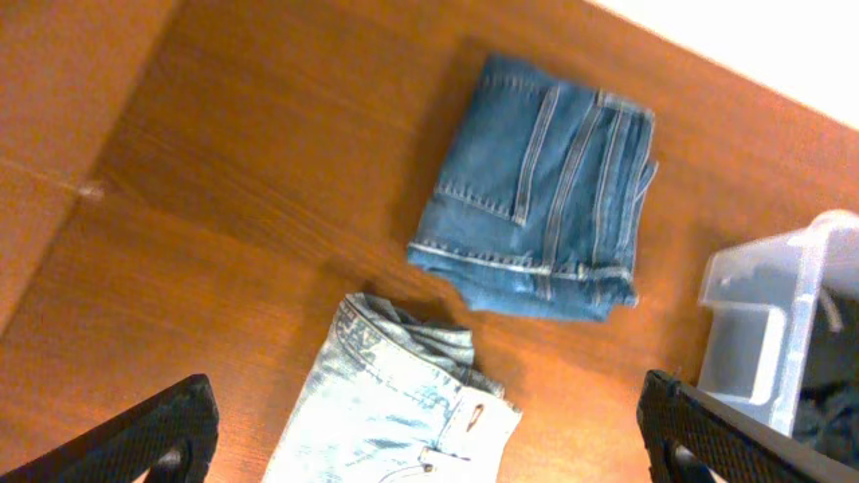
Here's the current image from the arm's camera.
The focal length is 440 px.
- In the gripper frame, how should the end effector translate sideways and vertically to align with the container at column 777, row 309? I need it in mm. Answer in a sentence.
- In the gripper frame, pointing the fingers straight at the container at column 777, row 309 calls for a shift of 313 mm right and 153 mm down.
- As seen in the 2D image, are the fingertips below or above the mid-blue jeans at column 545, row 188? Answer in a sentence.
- In the 2D image, the fingertips are below the mid-blue jeans at column 545, row 188.
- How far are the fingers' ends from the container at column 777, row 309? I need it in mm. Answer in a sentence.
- Measured from the fingertips, the container at column 777, row 309 is 431 mm away.
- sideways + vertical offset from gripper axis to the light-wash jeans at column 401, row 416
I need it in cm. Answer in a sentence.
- The in-plane displacement from the gripper axis to the light-wash jeans at column 401, row 416 amounts to 2.5 cm left and 24.0 cm down.
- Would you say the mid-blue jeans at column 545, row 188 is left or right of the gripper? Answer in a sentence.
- In the photo, the mid-blue jeans at column 545, row 188 is found to the right of the gripper.
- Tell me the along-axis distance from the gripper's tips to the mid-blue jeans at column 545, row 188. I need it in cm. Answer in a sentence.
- In the pointing direction, the distance still to close between the jaws and the mid-blue jeans at column 545, row 188 is 33.8 cm.
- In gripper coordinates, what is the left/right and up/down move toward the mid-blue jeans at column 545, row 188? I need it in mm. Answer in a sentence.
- To center the mid-blue jeans at column 545, row 188 on the tool axis, the gripper moves 113 mm right and 69 mm down.
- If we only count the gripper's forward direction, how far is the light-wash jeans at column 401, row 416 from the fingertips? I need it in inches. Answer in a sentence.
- The approach depth from the fingertips to the light-wash jeans at column 401, row 416 is about 8.3 in.
